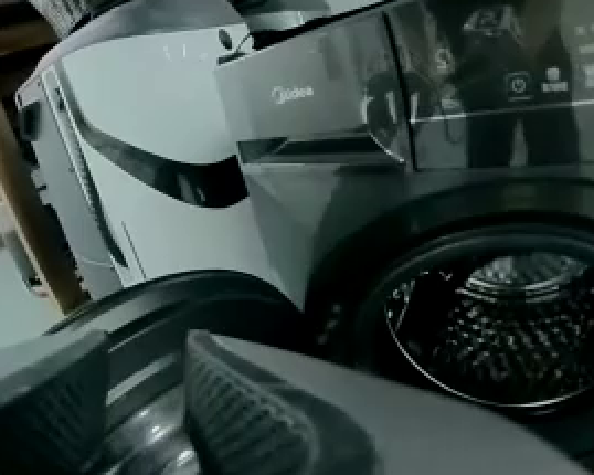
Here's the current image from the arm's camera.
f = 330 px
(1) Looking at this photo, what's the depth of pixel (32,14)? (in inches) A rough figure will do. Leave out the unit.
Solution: 39
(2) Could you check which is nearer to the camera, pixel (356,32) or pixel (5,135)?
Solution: pixel (356,32)
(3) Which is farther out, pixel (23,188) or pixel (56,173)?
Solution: pixel (23,188)
